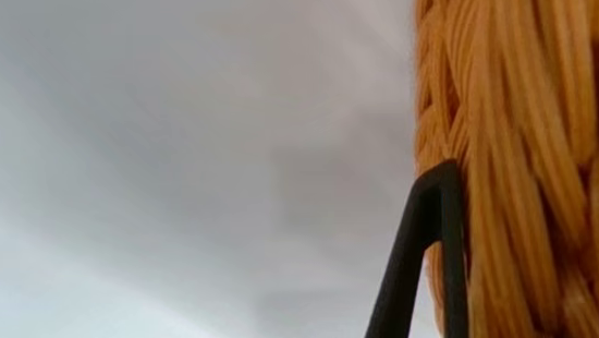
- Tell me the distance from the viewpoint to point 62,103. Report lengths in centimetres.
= 18.7
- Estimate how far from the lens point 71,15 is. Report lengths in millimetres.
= 178
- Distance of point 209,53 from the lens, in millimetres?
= 190
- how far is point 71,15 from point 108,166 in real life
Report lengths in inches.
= 1.6
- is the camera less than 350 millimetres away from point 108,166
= yes
